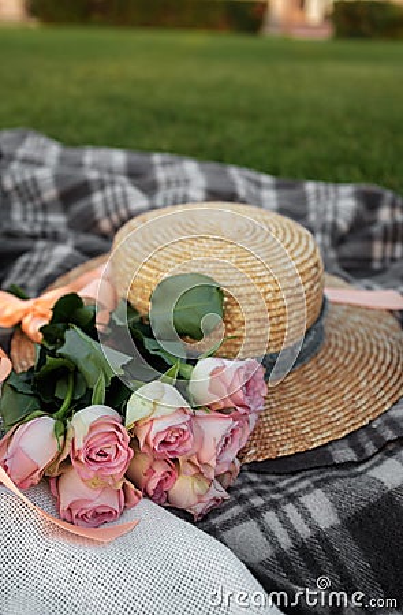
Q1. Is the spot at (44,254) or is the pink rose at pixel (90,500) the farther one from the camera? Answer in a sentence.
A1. In terms of distance to the camera, between the spot at (44,254) and the pink rose at pixel (90,500) the larger belongs to the spot at (44,254).

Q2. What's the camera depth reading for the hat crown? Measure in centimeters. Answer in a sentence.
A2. The estimated depth of the hat crown from the camera is 104.8 cm.

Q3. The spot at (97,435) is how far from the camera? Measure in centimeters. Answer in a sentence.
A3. The z-distance from the camera to the spot at (97,435) is 83.6 cm.

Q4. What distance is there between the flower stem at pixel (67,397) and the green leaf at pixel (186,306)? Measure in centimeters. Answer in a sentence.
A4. A straight line from the flower stem at pixel (67,397) to the green leaf at pixel (186,306) would be 12.4 cm long.

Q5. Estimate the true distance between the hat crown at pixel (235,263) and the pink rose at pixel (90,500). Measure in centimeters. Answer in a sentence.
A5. The estimated distance from the pink rose at pixel (90,500) to the hat crown at pixel (235,263) is 28.3 cm.

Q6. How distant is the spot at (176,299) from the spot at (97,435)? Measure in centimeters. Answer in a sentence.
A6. The direct distance between the spot at (97,435) and the spot at (176,299) works out to 17.5 cm.

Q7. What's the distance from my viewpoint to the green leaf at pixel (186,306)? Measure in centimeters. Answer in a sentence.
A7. The camera depth at the green leaf at pixel (186,306) is 96.6 cm.

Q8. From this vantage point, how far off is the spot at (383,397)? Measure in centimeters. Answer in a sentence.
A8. The spot at (383,397) has a depth from the camera of 104.6 cm.

